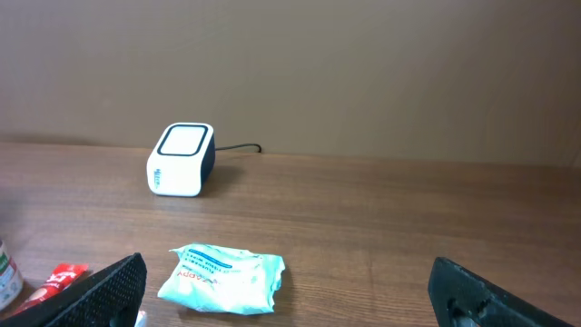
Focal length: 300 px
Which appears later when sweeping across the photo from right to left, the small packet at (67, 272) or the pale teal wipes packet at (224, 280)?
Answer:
the small packet
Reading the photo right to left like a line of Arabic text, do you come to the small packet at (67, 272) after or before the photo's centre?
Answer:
after
